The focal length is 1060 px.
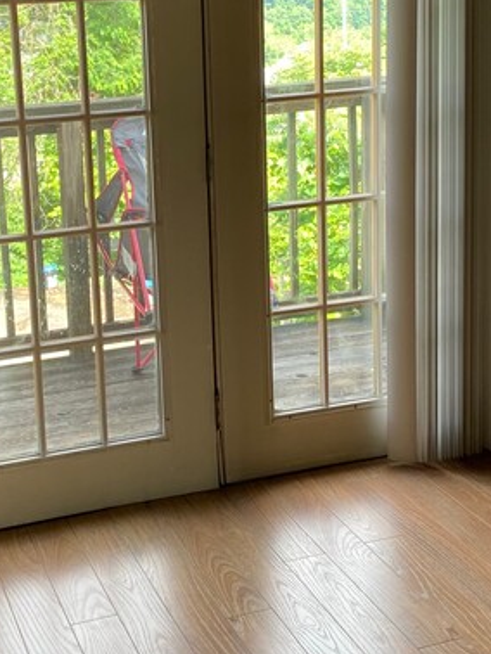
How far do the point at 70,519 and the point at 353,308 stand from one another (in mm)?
1055

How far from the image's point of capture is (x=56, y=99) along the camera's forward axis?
275cm

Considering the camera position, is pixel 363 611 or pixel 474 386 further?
pixel 474 386

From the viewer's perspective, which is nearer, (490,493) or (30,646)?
(30,646)

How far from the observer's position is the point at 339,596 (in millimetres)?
2693

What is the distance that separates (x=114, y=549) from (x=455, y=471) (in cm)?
109

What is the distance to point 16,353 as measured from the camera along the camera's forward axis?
2909mm

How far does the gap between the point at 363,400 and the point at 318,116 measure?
903 millimetres

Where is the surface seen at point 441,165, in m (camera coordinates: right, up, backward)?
(0.57, 0.48, -3.12)

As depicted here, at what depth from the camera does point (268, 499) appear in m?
3.17

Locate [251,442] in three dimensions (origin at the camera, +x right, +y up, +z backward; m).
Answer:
(0.01, -0.34, -3.25)

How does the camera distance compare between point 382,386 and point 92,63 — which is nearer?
point 92,63

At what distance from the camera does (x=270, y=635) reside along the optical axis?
254cm

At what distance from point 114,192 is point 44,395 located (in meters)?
0.60

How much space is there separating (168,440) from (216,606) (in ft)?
2.01

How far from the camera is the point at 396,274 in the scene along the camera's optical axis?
126 inches

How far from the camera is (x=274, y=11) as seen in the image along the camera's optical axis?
2922 mm

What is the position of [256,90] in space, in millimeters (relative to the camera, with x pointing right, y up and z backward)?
(33, 669, -2951)

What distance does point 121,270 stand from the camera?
2964 mm

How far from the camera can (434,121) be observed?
307cm

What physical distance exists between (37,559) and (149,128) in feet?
3.94
